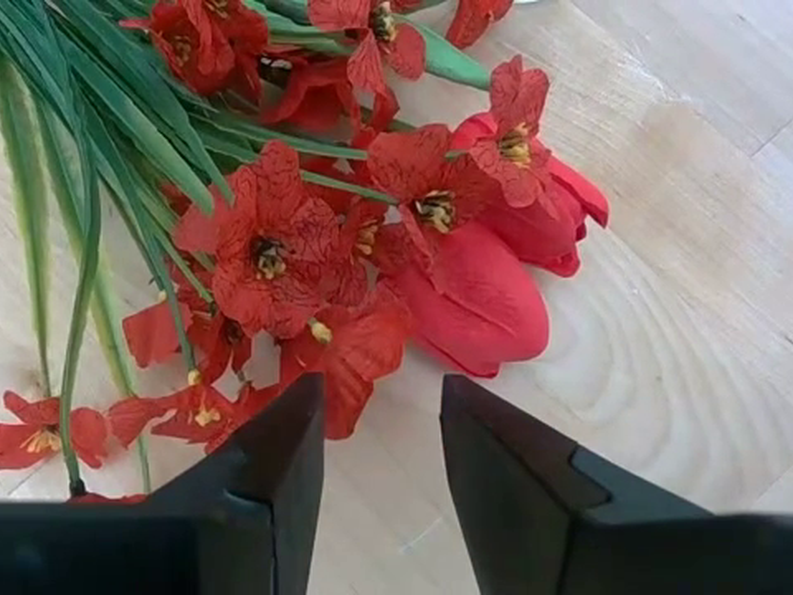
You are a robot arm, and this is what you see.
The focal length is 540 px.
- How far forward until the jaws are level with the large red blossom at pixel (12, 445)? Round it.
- 1 in or so.
